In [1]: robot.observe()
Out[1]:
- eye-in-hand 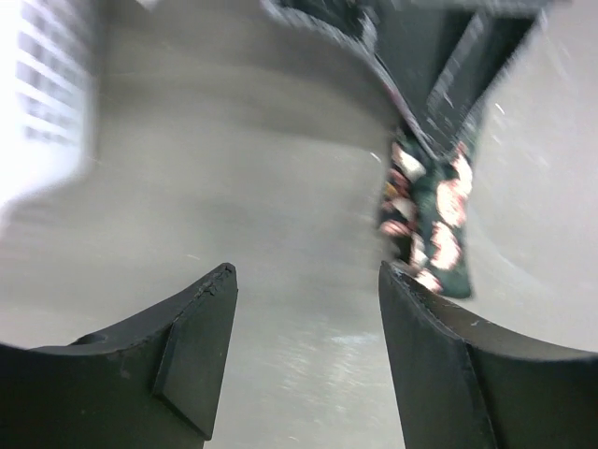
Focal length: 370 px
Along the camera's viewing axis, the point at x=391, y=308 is thirteen centimetres out.
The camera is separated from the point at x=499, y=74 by fifteen centimetres.
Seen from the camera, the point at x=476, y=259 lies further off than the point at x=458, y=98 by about four centimetres.
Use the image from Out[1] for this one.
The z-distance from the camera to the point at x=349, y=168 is twenty-one centimetres.
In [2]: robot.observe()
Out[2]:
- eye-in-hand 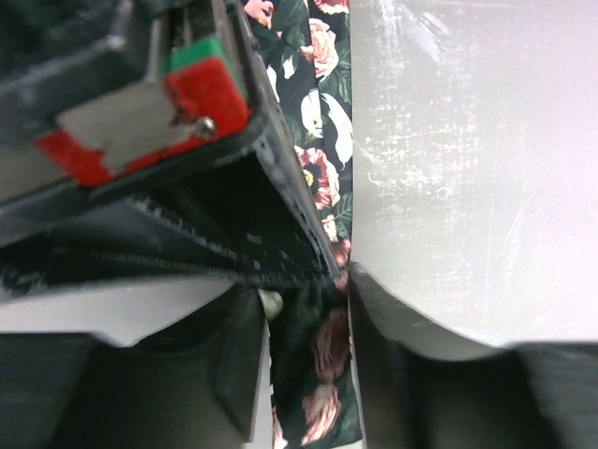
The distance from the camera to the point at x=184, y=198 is seven centimetres.
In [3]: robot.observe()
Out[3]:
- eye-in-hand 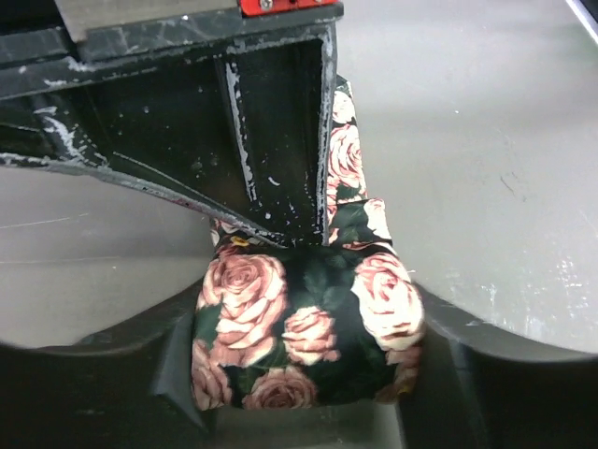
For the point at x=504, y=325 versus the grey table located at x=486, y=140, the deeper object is the grey table located at x=486, y=140.
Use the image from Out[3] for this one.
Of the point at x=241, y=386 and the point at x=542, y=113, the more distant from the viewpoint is the point at x=542, y=113.
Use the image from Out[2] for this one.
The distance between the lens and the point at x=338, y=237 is fourteen centimetres.
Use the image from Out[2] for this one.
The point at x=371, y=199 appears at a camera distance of fourteen centimetres.
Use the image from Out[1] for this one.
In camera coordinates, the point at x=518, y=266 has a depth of twenty-one centimetres.
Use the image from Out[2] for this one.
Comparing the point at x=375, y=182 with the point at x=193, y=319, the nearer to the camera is the point at x=193, y=319.
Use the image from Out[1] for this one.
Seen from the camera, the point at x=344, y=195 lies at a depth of twenty-one centimetres.
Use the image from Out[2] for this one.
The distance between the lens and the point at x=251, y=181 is eight centimetres.
